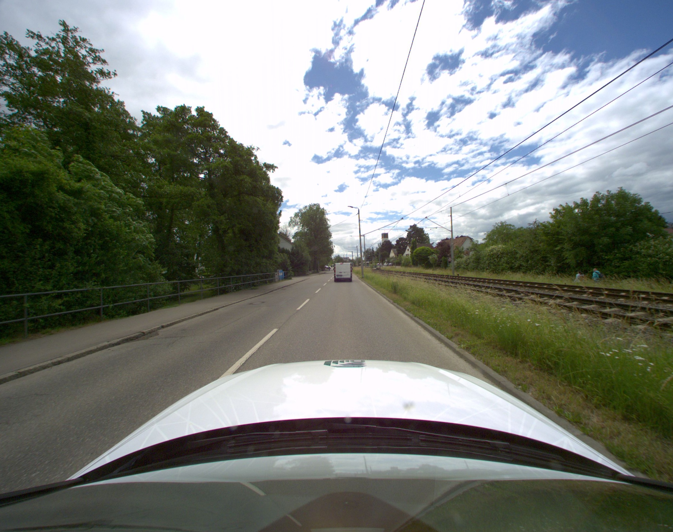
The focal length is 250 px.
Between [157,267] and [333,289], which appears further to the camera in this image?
[333,289]

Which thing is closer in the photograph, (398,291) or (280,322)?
(280,322)

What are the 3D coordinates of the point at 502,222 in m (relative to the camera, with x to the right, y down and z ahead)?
(39.54, -10.20, 61.72)

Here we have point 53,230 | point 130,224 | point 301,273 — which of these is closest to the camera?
point 53,230

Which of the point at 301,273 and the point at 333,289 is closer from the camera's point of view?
the point at 333,289

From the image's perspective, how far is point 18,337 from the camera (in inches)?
244

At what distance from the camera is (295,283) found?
27.4 m

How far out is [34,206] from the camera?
6853mm

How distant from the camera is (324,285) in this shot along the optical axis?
2151 cm

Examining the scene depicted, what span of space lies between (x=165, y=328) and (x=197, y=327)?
113 centimetres

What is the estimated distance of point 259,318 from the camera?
7.83 metres

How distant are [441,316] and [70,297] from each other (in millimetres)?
10720

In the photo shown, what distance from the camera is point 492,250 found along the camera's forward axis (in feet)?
115

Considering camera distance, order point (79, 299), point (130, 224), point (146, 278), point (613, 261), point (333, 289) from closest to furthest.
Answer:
1. point (79, 299)
2. point (130, 224)
3. point (146, 278)
4. point (333, 289)
5. point (613, 261)

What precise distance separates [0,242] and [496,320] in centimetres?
1205

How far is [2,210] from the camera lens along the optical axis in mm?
5891

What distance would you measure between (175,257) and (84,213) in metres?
15.4

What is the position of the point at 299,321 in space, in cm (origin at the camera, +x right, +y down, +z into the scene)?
(-118, 158, 712)

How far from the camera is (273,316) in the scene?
321 inches

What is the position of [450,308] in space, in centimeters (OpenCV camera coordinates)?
(289, 114, 666)

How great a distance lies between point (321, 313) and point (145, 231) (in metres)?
9.34

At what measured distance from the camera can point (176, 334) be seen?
652cm

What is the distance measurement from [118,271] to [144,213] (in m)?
3.13
